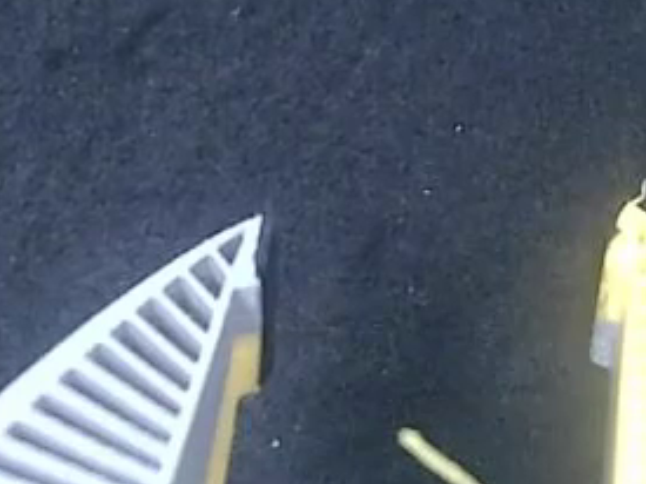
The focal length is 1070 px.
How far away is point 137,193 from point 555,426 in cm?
7.6

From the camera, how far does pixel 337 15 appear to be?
183 mm

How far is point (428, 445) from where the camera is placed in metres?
0.170

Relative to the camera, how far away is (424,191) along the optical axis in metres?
0.178

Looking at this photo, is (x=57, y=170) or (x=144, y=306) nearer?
(x=144, y=306)

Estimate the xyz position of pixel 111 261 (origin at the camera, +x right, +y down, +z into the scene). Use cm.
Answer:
(-3.3, 0.3, 17.1)

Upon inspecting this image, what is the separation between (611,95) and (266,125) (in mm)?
61

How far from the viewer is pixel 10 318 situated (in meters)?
0.168

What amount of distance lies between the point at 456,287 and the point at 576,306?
0.020 meters

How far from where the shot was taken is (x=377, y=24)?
18.4 centimetres

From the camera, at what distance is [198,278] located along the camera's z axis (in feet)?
0.408

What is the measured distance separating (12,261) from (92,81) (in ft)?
0.104

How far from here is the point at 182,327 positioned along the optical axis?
0.115m

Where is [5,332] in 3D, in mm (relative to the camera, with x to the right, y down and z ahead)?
(-47, 13, 168)

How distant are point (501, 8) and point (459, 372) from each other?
0.212ft

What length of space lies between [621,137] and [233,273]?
90 mm

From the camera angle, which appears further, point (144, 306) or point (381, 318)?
point (381, 318)

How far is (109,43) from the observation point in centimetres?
17.8

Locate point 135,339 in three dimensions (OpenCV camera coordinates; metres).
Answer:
(-0.019, 0.010, 0.113)

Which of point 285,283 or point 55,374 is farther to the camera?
point 285,283

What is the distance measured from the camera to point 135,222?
173 mm
